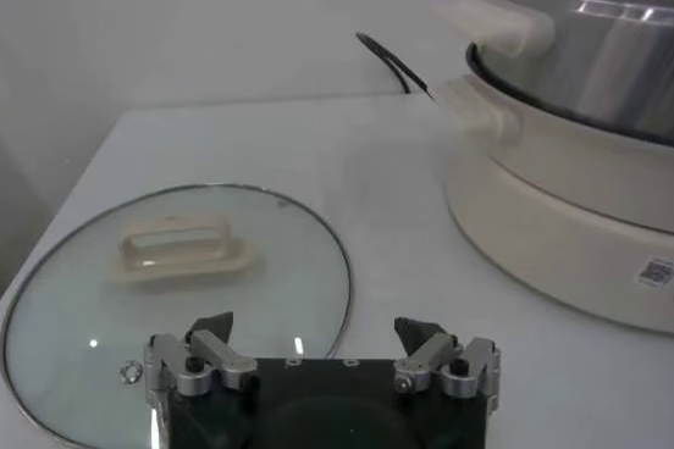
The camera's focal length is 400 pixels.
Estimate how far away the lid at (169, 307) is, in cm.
31.7
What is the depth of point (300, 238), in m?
0.383
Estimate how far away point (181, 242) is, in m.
0.319
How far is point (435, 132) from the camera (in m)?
0.543
